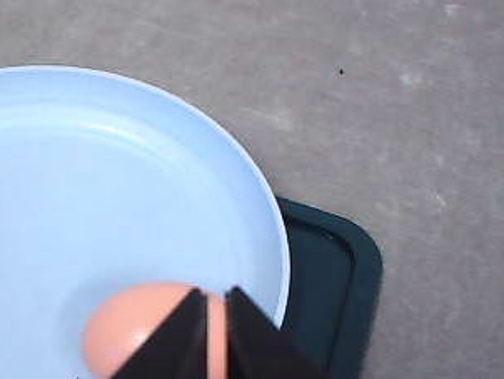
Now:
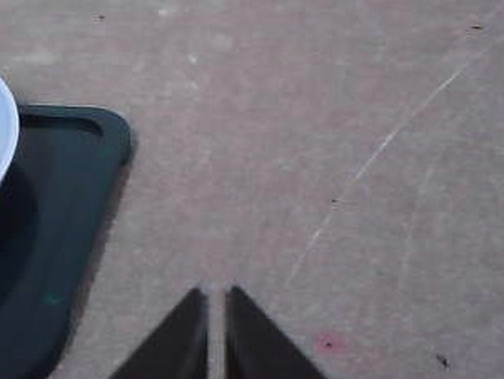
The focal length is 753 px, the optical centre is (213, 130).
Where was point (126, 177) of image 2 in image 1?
[373, 318]
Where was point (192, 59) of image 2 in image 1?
[438, 159]
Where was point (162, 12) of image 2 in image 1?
[405, 79]
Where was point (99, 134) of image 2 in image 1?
[351, 258]
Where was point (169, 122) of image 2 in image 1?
[416, 249]
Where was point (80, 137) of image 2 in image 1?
[329, 253]
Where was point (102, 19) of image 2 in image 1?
[343, 75]
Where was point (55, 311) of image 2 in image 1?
out of view
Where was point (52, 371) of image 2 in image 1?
out of view
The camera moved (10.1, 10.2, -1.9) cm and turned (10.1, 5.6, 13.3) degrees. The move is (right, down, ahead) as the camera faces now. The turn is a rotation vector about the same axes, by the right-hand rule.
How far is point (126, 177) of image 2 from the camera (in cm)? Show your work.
In image 1: (373, 318)
Lens distortion: small
With the camera's turn undone = (373, 318) rotated by (-10.1, -5.6, -13.3) degrees = (361, 425)
Disparity in y = 425 - 177 = 248 px
Pixels from centre = 425 - 130 = 295 px
Depth = (focal length * move down - pixels from centre * move ahead) / disparity = (753 * 10.2 - 295 * (-1.9)) / 248 = (7680.6 - (-560.5)) / 248 = 8241.1 / 248 = 33.2 cm
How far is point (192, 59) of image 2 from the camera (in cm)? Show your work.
In image 1: (438, 159)
Lens distortion: small
With the camera's turn undone = (438, 159) rotated by (-10.1, -5.6, -13.3) degrees = (379, 246)
Disparity in x = 379 - 192 = 187 px
Pixels from centre = 379 - 213 = 166 px
Depth = (focal length * move right - pixels from centre * move ahead) / disparity = (753 * 10.1 - 166 * (-1.9)) / 187 = (7605.3 - (-315.4)) / 187 = 7920.7 / 187 = 42.4 cm
